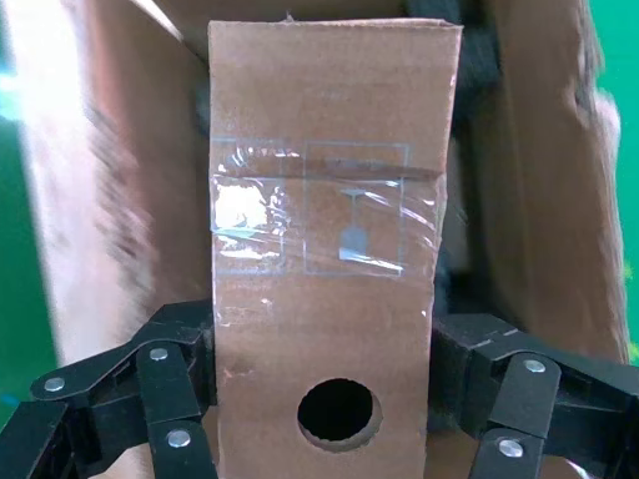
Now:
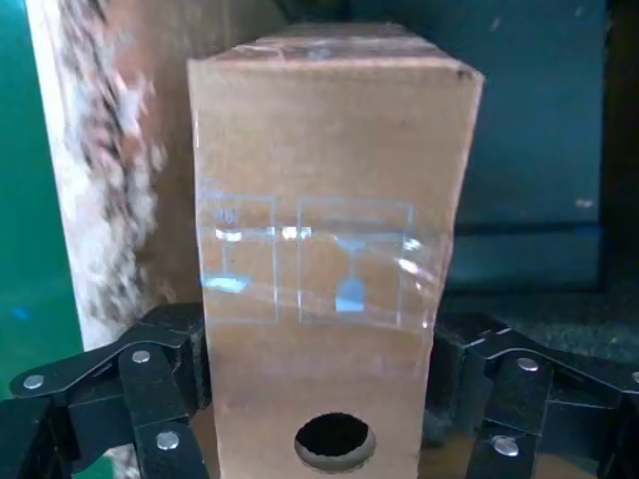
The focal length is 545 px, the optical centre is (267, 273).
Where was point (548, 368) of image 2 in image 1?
on the gripper
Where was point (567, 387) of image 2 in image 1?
on the gripper
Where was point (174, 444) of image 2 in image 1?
on the gripper
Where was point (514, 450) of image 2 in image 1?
on the gripper
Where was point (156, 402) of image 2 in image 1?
on the gripper
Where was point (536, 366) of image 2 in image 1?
on the gripper
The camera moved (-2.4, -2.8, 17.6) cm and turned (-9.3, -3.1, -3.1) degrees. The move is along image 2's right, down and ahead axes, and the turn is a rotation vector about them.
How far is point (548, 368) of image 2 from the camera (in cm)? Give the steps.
In image 1: it moves with the camera, so can't triangulate
Depth by eye ≈ 11.5 cm
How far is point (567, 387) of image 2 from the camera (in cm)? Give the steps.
In image 1: it moves with the camera, so can't triangulate
Depth by eye ≈ 11.5 cm
